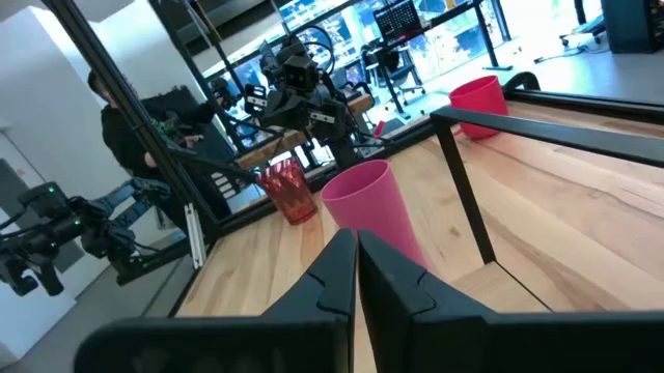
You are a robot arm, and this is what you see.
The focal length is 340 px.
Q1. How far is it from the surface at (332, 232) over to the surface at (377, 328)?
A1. Straight-line distance, the surface at (332, 232) to the surface at (377, 328): 47.6 centimetres.

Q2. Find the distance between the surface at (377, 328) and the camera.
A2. By my estimate, the surface at (377, 328) is 8.2 centimetres from the camera.

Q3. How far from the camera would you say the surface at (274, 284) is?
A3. The scene depth at the surface at (274, 284) is 49.5 centimetres.

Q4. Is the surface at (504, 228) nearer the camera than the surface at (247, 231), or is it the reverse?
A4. In the comparison between the surface at (504, 228) and the surface at (247, 231), the closer to the camera is the surface at (504, 228).

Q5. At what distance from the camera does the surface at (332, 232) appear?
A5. From the lens, the surface at (332, 232) is about 55.6 centimetres away.

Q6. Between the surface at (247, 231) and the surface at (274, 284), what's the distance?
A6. The distance separating the surface at (247, 231) and the surface at (274, 284) is roughly 28.3 centimetres.

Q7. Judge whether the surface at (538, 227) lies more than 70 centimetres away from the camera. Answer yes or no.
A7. No.

